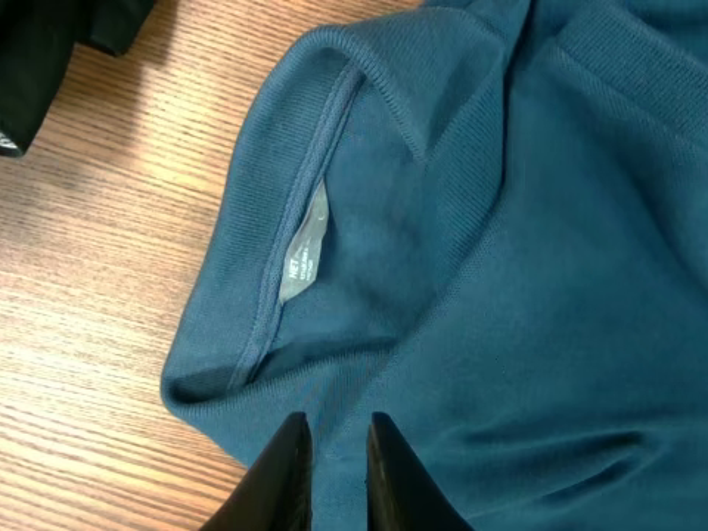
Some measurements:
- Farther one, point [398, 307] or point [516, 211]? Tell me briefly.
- point [398, 307]
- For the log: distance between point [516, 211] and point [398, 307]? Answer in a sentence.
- I get 65 mm.
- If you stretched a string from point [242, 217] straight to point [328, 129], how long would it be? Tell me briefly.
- ~47 mm
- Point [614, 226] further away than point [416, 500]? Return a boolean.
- True
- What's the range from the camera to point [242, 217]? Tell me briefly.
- Depth: 182 mm.
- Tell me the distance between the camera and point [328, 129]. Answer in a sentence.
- Its depth is about 180 mm.
